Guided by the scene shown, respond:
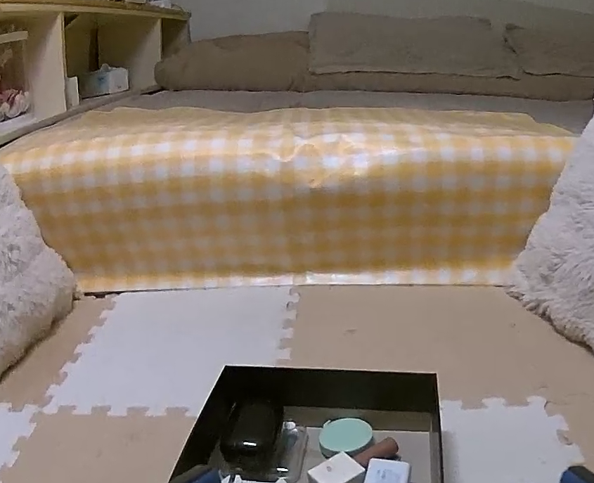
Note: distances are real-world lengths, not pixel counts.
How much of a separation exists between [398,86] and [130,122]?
1.033 metres

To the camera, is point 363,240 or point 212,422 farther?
point 363,240

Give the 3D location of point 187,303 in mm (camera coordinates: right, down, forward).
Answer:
(-162, 86, 756)

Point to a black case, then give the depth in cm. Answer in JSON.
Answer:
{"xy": [251, 434], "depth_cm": 41.4}

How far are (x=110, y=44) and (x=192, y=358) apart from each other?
1.501m

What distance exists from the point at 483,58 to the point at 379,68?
15.66 inches

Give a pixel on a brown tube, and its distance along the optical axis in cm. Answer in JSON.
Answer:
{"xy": [381, 451], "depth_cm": 41.7}

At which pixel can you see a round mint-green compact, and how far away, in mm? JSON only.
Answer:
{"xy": [346, 437], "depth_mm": 440}

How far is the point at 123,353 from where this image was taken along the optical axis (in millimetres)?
640

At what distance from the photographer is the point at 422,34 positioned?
1.786 meters

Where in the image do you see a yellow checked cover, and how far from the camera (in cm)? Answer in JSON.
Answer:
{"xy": [284, 191], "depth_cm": 70.3}

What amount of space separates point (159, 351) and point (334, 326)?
226 mm

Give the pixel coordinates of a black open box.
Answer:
(425, 416)

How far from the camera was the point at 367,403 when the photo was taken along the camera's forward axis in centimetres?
45.9

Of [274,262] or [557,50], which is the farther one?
[557,50]

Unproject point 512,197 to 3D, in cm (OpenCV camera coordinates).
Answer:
(29.5, -6.9, 68.6)

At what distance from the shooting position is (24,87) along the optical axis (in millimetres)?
1077

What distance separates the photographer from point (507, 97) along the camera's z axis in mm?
1647

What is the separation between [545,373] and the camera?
527 millimetres

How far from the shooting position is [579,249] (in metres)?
0.569

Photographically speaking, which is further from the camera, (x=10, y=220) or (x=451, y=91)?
(x=451, y=91)

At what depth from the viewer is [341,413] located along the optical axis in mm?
467
